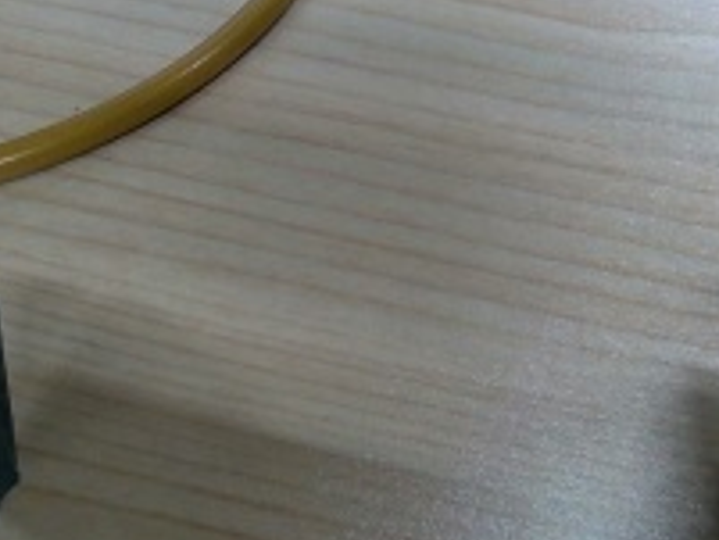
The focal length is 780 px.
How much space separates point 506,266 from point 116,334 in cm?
6.8

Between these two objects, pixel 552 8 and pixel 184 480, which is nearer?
pixel 184 480

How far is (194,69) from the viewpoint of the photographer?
0.151 metres

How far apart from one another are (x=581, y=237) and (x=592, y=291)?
11mm

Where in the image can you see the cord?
(94, 123)

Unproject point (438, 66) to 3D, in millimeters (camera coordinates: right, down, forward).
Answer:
(16, -41, 159)

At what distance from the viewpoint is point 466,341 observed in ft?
0.431

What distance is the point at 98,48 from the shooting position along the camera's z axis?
159 mm

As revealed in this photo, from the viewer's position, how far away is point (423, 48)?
0.529 feet

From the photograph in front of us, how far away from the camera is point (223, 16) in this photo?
16.4 centimetres

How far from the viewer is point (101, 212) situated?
14.0 centimetres

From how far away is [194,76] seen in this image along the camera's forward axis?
151 mm

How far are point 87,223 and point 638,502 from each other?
103mm

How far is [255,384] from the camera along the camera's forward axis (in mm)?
126

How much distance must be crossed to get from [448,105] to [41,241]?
0.082 metres

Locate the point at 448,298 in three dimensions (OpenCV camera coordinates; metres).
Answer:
(0.015, 0.005, 0.135)

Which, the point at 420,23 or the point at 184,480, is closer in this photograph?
the point at 184,480
